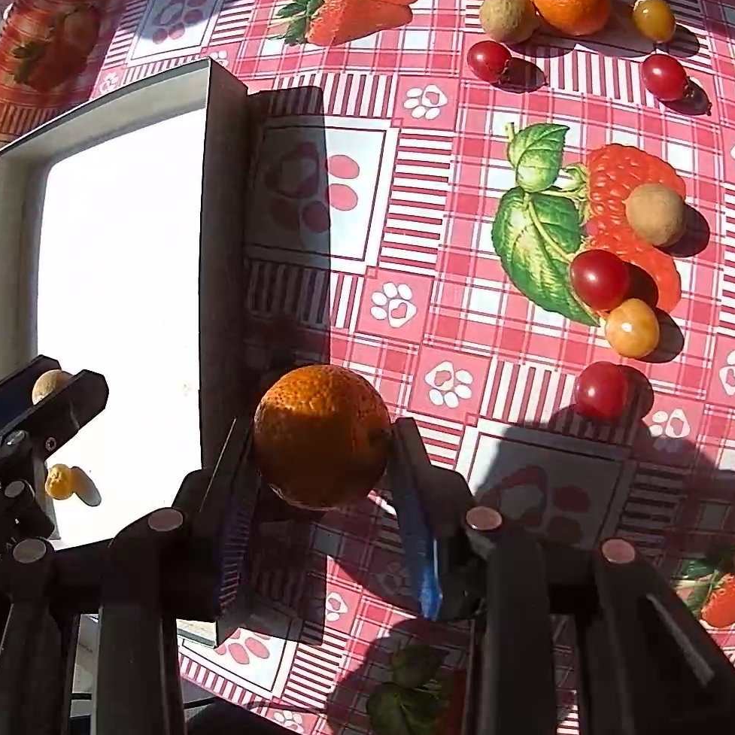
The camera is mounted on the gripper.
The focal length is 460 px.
Along the camera's viewing axis, the brownish-yellow round fruit near (323,425) is 105 mm out.
From the image, the width of the brownish-yellow round fruit near (323,425) is estimated at 33 mm.
